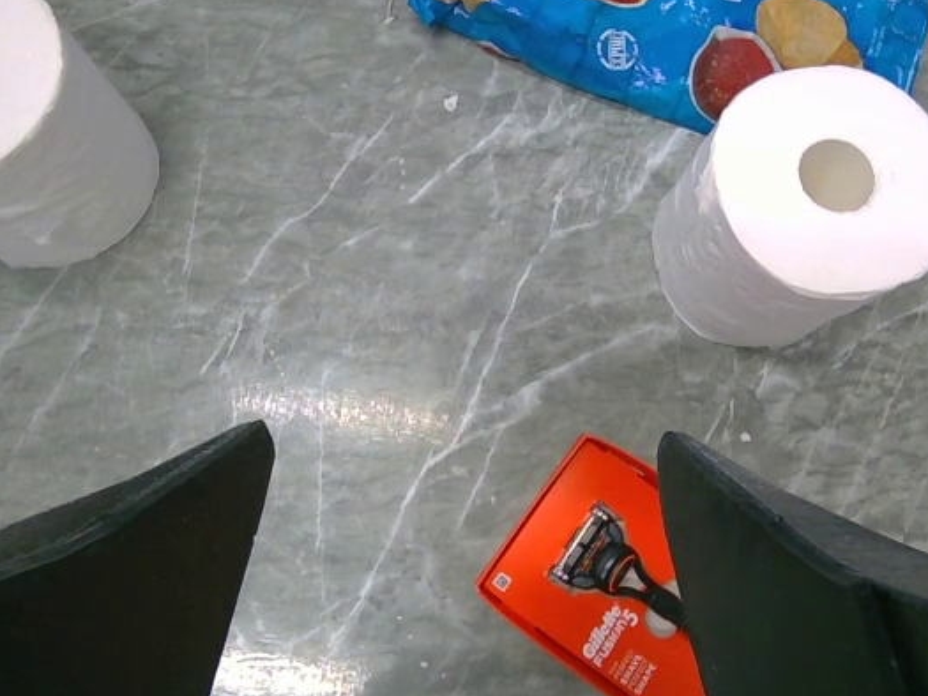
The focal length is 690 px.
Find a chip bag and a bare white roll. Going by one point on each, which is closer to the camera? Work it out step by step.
Chip bag: at (661, 23), depth ≈ 39.4 cm
Bare white roll: at (41, 159), depth ≈ 30.3 cm
Comparison: 30.3 < 39.4
Closer: bare white roll
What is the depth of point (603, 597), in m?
0.35
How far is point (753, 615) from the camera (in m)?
0.10
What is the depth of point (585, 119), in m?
0.41
